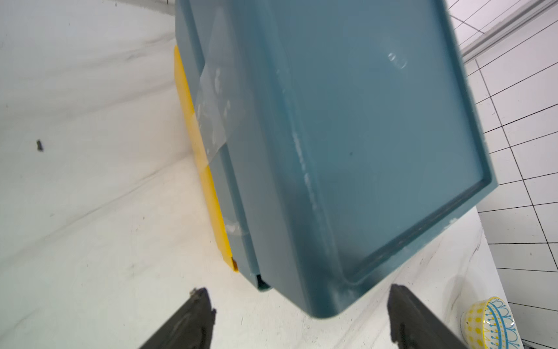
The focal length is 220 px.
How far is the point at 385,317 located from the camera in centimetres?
34.2

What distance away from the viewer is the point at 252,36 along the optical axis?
0.087 meters

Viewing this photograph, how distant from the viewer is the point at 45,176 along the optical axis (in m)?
0.234

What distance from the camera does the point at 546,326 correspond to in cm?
48.6

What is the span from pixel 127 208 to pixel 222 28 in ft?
0.749

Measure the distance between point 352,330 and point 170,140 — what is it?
0.358 metres

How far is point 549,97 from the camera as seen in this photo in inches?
18.20

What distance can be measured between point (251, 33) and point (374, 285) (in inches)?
4.33

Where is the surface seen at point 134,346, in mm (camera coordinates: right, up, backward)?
(-140, -157, -228)

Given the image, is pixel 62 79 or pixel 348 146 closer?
pixel 348 146

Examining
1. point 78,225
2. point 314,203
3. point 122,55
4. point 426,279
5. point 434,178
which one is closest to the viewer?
point 314,203

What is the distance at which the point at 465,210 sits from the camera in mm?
133

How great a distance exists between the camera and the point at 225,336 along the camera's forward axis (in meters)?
0.259

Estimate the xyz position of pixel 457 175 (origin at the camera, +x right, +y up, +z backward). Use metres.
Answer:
(0.121, -0.001, -0.140)

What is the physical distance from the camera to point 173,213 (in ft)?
0.884

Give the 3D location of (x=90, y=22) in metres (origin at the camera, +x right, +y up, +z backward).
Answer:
(-0.235, 0.179, -0.289)

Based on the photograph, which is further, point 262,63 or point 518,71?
point 518,71

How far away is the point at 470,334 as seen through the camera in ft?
1.266

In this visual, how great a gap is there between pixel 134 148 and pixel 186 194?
7.7 cm

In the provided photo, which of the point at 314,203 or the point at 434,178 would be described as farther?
the point at 434,178

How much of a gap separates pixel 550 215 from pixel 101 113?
878 millimetres

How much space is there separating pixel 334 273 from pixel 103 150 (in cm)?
28.4

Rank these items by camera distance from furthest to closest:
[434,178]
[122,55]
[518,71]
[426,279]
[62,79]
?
[518,71]
[426,279]
[122,55]
[62,79]
[434,178]
